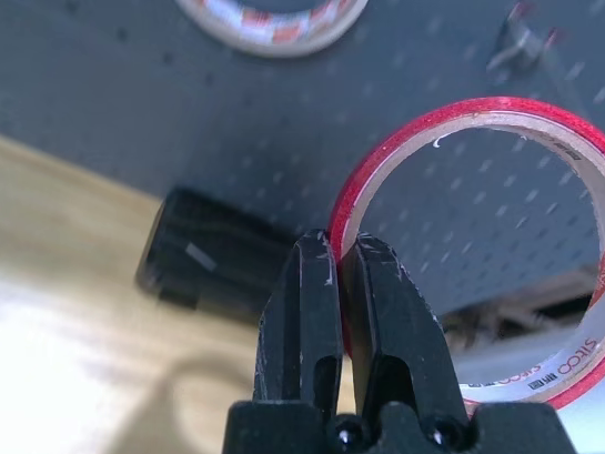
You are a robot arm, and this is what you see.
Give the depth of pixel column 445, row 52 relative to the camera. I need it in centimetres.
22.1 cm
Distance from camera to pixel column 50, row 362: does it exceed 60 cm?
No
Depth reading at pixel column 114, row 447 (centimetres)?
26.7 cm
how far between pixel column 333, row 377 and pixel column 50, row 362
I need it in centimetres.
25.1 cm
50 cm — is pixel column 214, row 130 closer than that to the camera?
Yes
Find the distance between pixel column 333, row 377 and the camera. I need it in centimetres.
8.4 cm
